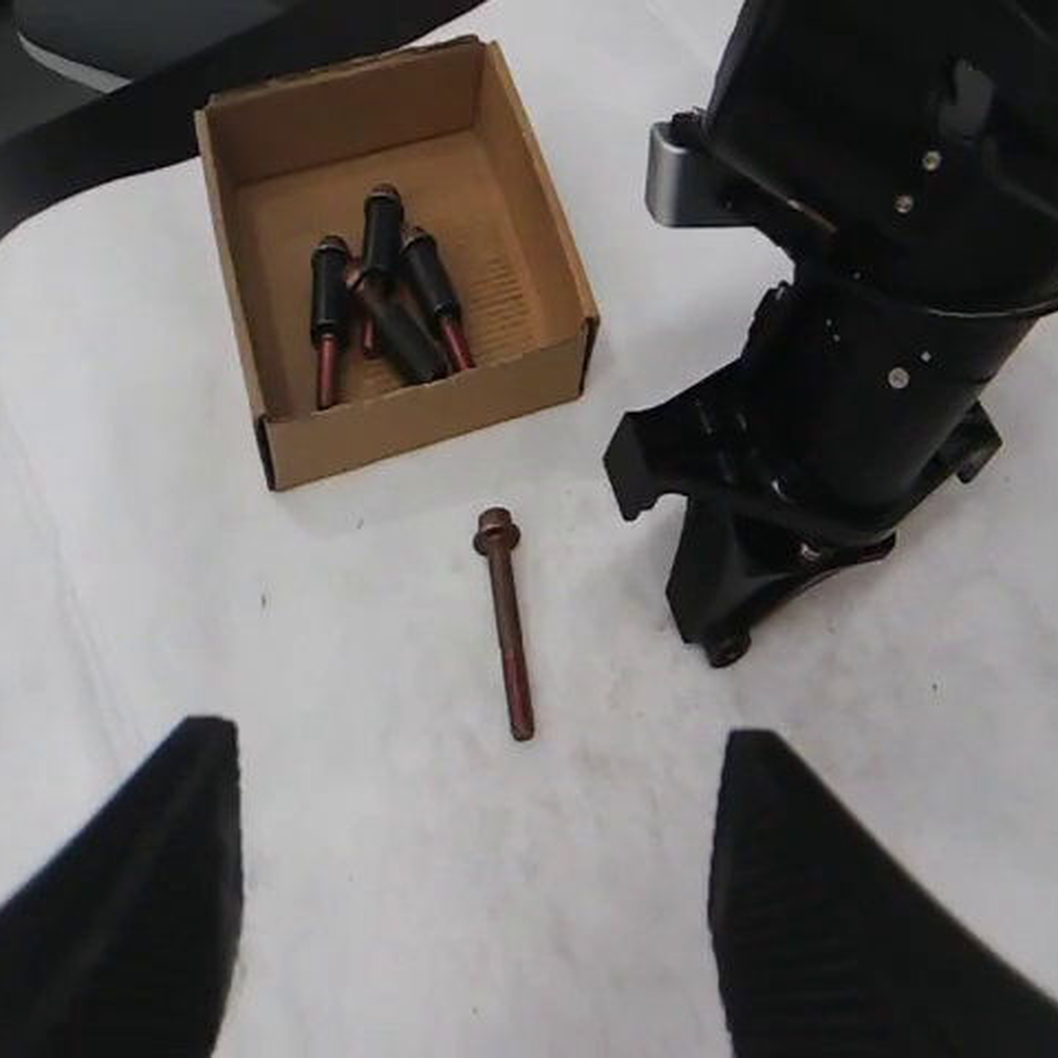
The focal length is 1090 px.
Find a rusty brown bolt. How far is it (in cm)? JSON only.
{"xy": [505, 622], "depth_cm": 37.6}
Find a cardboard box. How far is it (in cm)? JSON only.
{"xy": [552, 250], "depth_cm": 42.5}
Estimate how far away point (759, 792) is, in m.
0.10
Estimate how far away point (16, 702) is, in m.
0.38
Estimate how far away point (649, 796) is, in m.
0.36
